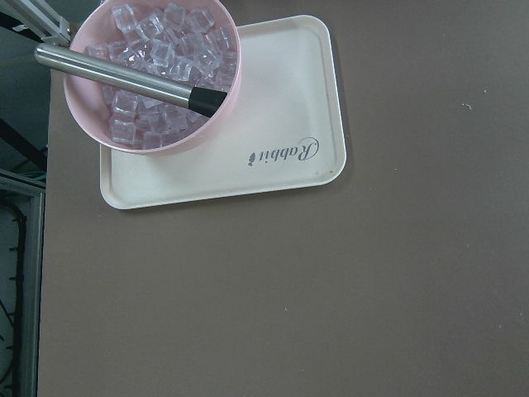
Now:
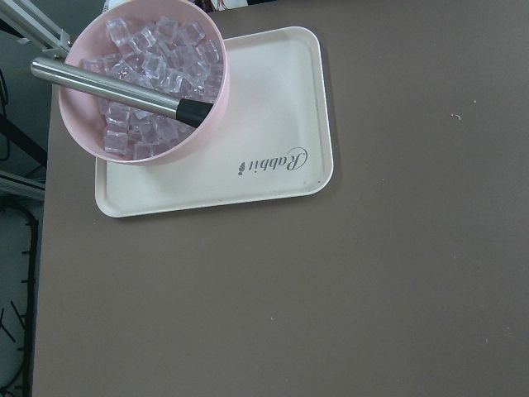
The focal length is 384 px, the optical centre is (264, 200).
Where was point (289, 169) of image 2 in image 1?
[301, 159]
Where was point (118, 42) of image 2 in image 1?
[124, 29]
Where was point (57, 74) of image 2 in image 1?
[63, 61]
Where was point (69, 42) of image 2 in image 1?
[69, 30]
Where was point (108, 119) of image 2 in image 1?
[115, 108]
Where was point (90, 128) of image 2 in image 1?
[96, 117]
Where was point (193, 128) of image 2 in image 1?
[206, 117]
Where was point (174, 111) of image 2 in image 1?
[187, 99]
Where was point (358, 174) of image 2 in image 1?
[370, 164]
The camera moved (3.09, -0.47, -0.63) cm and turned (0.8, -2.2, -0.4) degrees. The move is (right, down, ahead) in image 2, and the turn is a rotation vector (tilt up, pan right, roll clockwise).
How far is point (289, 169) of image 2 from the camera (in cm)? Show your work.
Match in image 1: (301, 159)
Lens distortion: small
Without the rotation = (301, 159) rotated by (-0.8, 2.2, 0.4) degrees = (316, 165)
Shift in x = 316 - 289 = 27 px
Pixels from centre = 316 - 264 = 52 px
Depth = (focal length · move right - pixels from centre · move ahead) / shift = (384 · 3.09 - 52 · (-0.63)) / 27 = (1186.56 - (-32.76)) / 27 = 1219.32 / 27 = 45.2 cm
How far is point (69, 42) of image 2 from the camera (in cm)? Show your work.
Match in image 1: (69, 30)
Lens distortion: small
Without the rotation = (69, 30) rotated by (-0.8, 2.2, 0.4) degrees = (89, 38)
Shift in x = 89 - 69 = 20 px
Pixels from centre = 89 - 264 = -175 px
Depth = (focal length · move right - pixels from centre · move ahead) / shift = (384 · 3.09 - (-175) · (-0.63)) / 20 = (1186.56 - 110.25) / 20 = 1076.31 / 20 = 53.8 cm
